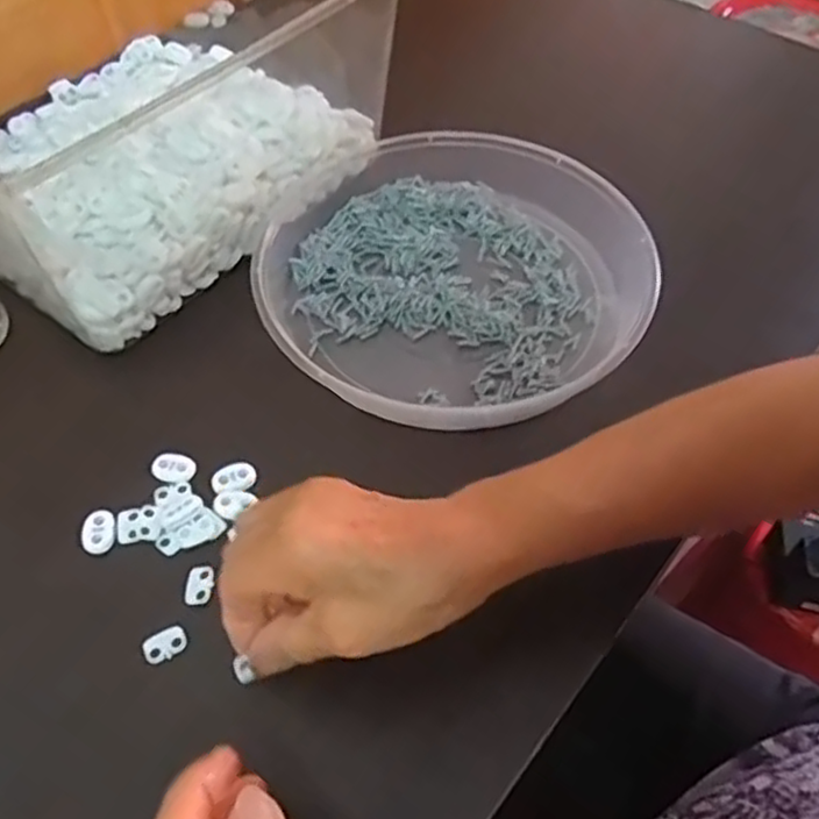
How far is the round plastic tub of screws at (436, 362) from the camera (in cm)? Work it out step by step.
Edges: (249, 282), (661, 280)
True size: about 25.6 cm
Size in the image = sqrt((661 - 249)^2 + (282 - 280)^2) = 412 px
Focal length: about 780 px
Distance = focal length * true size / size in the image = 780 * 25.6 / 412 = 48.5 cm
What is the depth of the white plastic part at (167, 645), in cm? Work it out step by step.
Edges: (142, 657), (187, 635)
True size: about 2.3 cm
Size in the image = sqrt((187 - 142)^2 + (657 - 635)^2) = 50 px
Distance = focal length * true size / size in the image = 780 * 2.3 / 50 = 35.9 cm
